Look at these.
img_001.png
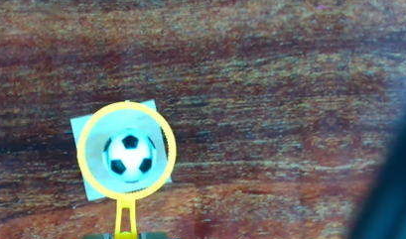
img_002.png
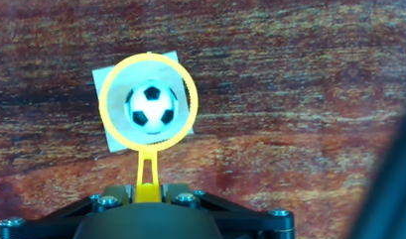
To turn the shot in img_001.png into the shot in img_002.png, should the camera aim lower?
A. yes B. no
A
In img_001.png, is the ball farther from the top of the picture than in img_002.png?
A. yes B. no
A
